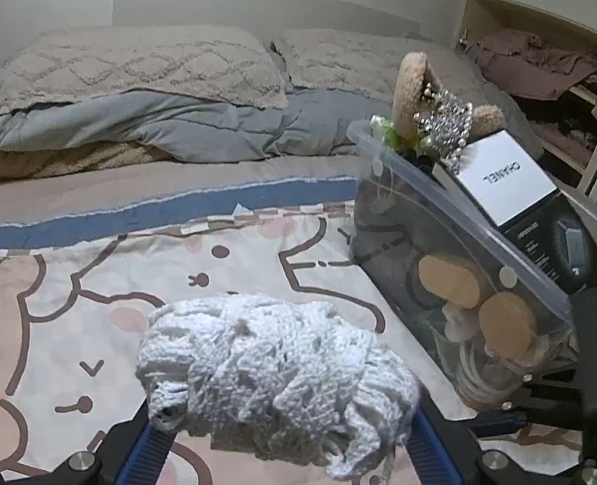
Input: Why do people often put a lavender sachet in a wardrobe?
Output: to scent clothes and deter moths
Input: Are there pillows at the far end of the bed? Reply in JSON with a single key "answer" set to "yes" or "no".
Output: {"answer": "yes"}
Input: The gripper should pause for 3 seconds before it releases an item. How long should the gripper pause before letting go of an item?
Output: It should pause for 3 seconds.
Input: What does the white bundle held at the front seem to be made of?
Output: It seems to be made of a knitted or lacy fabric.
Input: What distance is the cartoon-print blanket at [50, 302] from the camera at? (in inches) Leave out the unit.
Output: 15.0
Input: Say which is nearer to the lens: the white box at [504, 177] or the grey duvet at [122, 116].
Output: white box
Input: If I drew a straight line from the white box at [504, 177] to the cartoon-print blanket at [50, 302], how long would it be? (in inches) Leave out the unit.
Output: 21.1
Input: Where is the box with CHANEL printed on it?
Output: on top of the clear plastic bin
